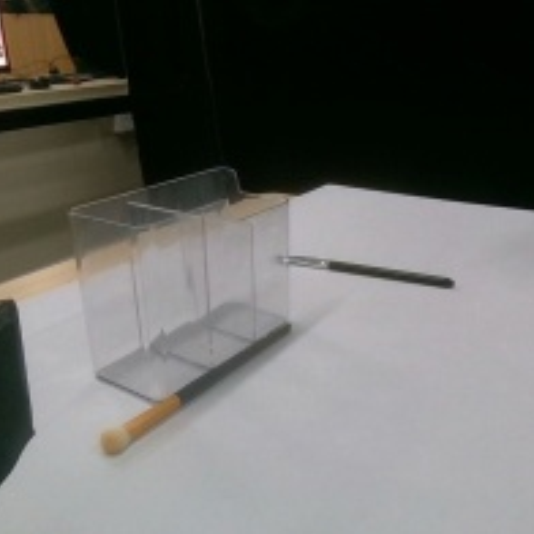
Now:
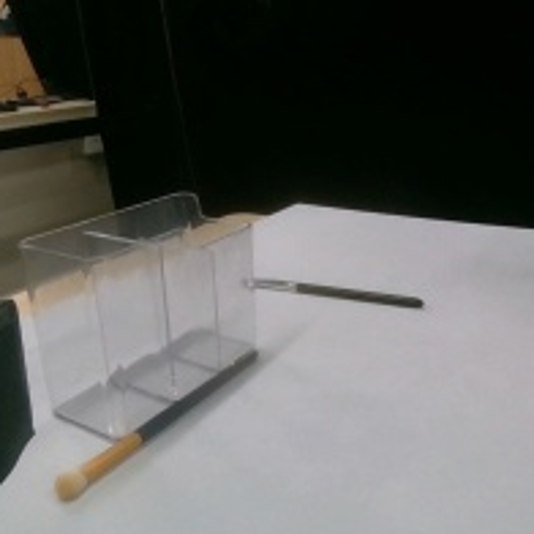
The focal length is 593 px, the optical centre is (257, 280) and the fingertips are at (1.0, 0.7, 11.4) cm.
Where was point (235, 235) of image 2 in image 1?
[273, 210]
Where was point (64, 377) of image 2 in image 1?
[106, 342]
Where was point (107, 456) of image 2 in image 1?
[149, 415]
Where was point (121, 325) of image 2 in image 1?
[163, 293]
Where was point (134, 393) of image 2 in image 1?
[173, 359]
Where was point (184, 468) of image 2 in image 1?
[220, 431]
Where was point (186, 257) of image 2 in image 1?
[226, 230]
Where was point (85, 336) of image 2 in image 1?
[128, 303]
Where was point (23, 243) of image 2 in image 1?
[71, 211]
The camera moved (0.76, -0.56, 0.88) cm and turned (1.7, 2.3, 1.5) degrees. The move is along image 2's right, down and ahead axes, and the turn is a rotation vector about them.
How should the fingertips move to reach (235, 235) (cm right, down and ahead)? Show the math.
Match in image 1: (273, 210)
Lens distortion: small
Without the rotation = (273, 210) rotated by (-1.7, -2.3, -1.5) degrees = (248, 228)
Shift in x = 248 - 235 = 13 px
Pixels from centre = 248 - 257 = -9 px
Depth = (focal length · move right - pixels from centre · move ahead) / shift = (593 · 0.76 - (-9) · 0.88) / 13 = (450.68 - (-7.92)) / 13 = 458.6 / 13 = 35.3 cm
Right of the camera = (x - centre x) · depth / focal length = (235 - 257) · 35.3 / 593 = -1.3 cm
Down from the camera = (y - centre y) · depth / focal length = (235 - 280) · 35.3 / 593 = -2.7 cm
Offset = (right, down, depth) - fingertips = (-1.3, -2.7, 35.3) - (1.0, 0.7, 11.4) = (-2.3, -3.4, 23.9) cm
Between the fingers? no
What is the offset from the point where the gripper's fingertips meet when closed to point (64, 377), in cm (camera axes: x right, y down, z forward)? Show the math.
Match in image 1: (106, 342)
Lens distortion: small, but there's too little parallax to triangulate reliably
Estimated depth ≈ 31.0 cm
Right of the camera = (x - centre x) · depth / focal length = (64 - 257) · 31.0 / 593 = -10.1 cm
Down from the camera = (y - centre y) · depth / focal length = (377 - 280) · 31.0 / 593 = 5.1 cm
Offset = (right, down, depth) - fingertips = (-10.1, 5.1, 31.0) - (1.0, 0.7, 11.4) = (-11.1, 4.4, 19.6) cm
Between the fingers? no
